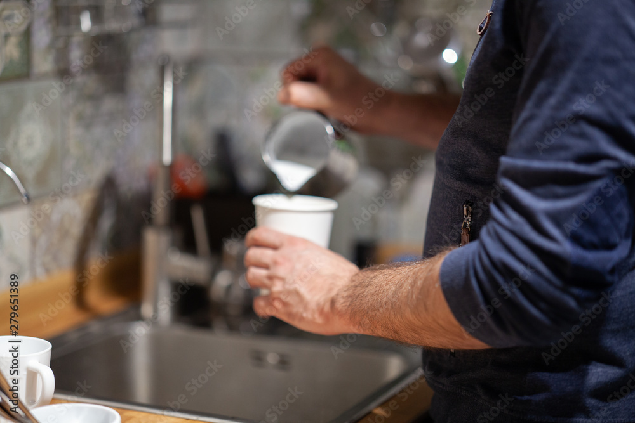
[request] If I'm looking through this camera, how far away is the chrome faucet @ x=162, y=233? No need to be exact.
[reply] 155 centimetres
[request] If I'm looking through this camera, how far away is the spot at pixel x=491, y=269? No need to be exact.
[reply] 88 centimetres
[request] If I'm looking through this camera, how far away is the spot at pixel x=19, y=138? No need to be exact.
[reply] 138 centimetres
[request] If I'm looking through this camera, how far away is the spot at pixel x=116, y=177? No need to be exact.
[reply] 160 centimetres
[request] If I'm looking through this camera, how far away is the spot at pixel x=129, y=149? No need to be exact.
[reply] 164 centimetres
